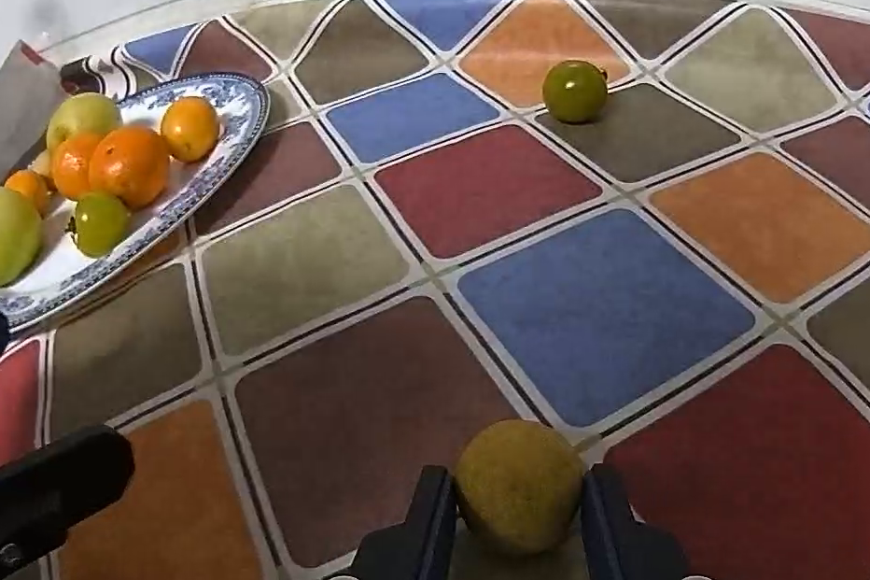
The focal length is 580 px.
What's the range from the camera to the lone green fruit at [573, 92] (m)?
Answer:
approx. 0.23 m
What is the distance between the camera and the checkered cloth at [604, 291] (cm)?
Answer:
approx. 17 cm
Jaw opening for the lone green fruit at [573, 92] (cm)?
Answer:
approx. 3 cm
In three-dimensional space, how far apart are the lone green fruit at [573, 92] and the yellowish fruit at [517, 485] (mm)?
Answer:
approx. 177 mm
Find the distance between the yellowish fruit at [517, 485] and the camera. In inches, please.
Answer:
approx. 4 in
